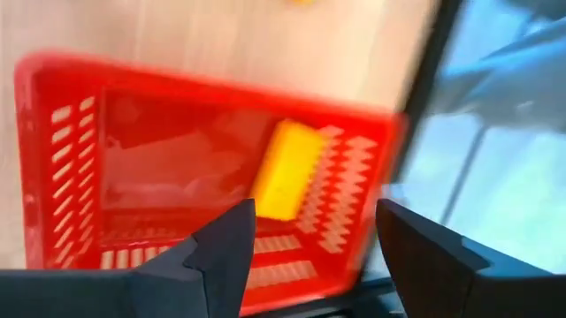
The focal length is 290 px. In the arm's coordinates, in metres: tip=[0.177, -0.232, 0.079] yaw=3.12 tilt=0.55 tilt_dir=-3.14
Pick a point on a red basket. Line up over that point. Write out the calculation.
Red basket: pixel (61, 177)
Where the gripper would land: (227, 152)
Offset right in the image ~ -0.081 m
Offset up in the image ~ 0.012 m (measured in the arm's xy plane; from this camera angle, the point appears below the landing spot)
Image right, in the arm's axes = (cos(yaw), sin(yaw)) = (cos(3.12), sin(3.12)) = (-1.000, 0.022)
Image up, in the arm's axes = (-sin(yaw), cos(yaw)) = (-0.022, -1.000)
Move = offset right * image right + offset up * image up = -0.081 * (-1.000, 0.022) + 0.012 * (-0.022, -1.000) = (0.081, -0.014) m
Target = tip + move = (0.177, -0.232) + (0.081, -0.014) = (0.258, -0.246) m
Distance to move = sqrt(0.081**2 + (-0.014)**2) = 0.082 m
Lined up before the move (within 0.02 m)? 0.082 >= 0.02, so no
